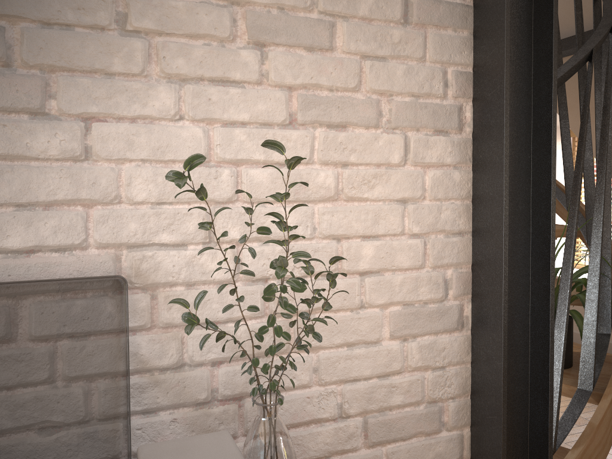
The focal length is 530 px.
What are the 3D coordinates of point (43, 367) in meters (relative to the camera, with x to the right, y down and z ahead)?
(-0.41, 0.25, 0.82)

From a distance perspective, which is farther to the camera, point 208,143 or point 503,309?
point 503,309

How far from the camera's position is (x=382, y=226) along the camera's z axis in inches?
42.0

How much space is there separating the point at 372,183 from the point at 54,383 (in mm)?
657

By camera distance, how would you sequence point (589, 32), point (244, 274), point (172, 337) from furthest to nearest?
1. point (589, 32)
2. point (172, 337)
3. point (244, 274)

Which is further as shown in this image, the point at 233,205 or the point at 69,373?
the point at 233,205

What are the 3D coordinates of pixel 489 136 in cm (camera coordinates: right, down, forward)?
(38, -15, 109)

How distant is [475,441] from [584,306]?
2.47 feet

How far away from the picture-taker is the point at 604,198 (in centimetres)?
167

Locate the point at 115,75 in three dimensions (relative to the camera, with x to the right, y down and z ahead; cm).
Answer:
(-31, -22, 87)

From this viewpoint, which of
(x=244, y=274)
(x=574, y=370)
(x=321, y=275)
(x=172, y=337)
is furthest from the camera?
(x=574, y=370)

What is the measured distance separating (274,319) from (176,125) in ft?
1.24

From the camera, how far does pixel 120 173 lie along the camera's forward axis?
2.88 feet

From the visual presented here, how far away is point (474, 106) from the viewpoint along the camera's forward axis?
1134 millimetres

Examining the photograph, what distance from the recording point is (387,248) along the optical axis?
1.07 m

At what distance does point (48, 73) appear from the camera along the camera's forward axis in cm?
84

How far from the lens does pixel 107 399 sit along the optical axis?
855 millimetres

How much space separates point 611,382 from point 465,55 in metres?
1.16

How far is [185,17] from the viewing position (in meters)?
0.91

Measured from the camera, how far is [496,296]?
1.08 m

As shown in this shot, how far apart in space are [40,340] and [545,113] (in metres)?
1.04

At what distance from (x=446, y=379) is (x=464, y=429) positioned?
130 mm

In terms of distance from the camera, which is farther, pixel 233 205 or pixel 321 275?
pixel 321 275
